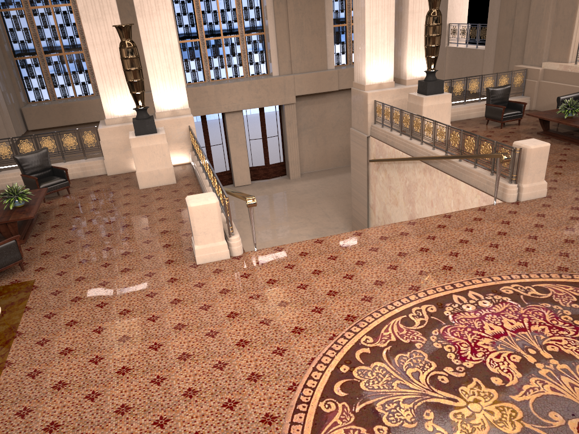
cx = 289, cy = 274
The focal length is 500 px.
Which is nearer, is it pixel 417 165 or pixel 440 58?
pixel 417 165

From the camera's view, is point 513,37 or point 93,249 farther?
point 513,37

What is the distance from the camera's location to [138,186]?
31.6ft

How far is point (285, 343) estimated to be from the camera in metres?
4.83

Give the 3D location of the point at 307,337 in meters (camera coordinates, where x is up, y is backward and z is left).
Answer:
(-0.62, -4.89, -0.18)

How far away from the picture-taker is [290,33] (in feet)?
55.1

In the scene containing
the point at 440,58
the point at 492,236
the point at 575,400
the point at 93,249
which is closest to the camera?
the point at 575,400

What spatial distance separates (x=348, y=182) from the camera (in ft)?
59.1

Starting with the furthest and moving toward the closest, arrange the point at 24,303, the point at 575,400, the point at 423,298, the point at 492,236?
the point at 492,236 → the point at 24,303 → the point at 423,298 → the point at 575,400

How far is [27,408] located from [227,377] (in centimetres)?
173

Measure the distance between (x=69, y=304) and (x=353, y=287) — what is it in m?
3.31

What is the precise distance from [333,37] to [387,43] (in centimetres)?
750

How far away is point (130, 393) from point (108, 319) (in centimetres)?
138

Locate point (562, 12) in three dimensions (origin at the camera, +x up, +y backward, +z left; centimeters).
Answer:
(617, -1173, -642)

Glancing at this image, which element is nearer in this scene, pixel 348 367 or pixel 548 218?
pixel 348 367

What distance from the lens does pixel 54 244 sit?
7.44m

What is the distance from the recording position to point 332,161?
771 inches

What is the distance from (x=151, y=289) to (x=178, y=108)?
5925mm

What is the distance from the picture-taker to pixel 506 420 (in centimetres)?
377

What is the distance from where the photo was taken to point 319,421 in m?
3.91

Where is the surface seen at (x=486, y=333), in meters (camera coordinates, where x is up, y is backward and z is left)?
(-0.56, -4.72, -1.87)

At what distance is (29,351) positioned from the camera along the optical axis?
16.6 ft

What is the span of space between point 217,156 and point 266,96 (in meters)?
2.73
